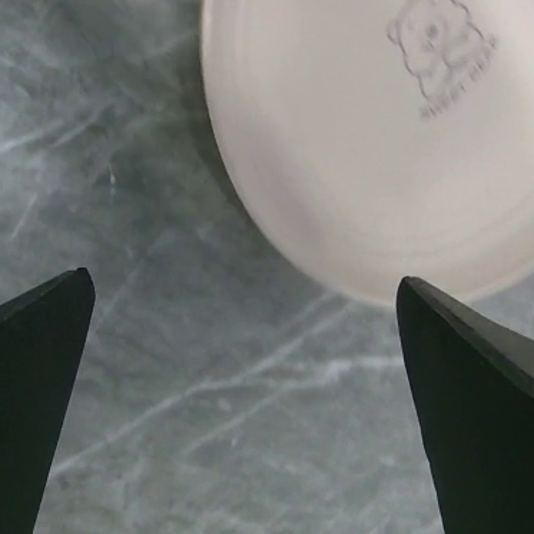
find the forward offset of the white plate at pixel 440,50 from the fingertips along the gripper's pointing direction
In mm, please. 105mm
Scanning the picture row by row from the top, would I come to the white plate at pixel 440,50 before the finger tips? yes
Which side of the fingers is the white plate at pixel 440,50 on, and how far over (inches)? right: 2.8in
